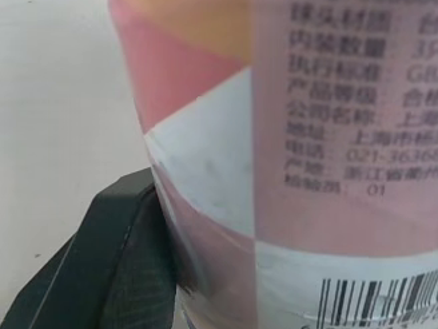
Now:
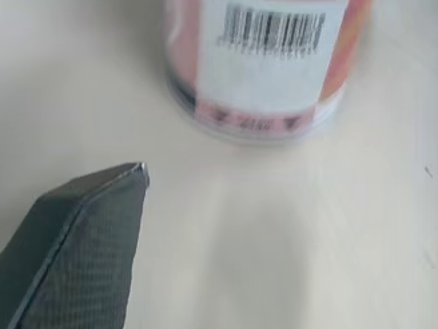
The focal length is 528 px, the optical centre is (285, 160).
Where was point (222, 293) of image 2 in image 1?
out of view
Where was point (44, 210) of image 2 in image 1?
on the gripper
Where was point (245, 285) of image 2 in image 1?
out of view
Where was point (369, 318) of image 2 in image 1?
out of view
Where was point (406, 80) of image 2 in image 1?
out of view
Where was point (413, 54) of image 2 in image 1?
out of view
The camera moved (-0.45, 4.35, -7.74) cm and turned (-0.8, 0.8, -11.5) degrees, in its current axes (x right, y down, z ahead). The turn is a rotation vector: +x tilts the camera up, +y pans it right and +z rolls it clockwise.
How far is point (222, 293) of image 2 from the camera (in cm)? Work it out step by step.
Match in image 1: out of view, so can't triangulate
Depth ≈ 13.8 cm
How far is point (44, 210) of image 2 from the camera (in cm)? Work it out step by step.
Match in image 1: it moves with the camera, so can't triangulate
Depth ≈ 7.1 cm
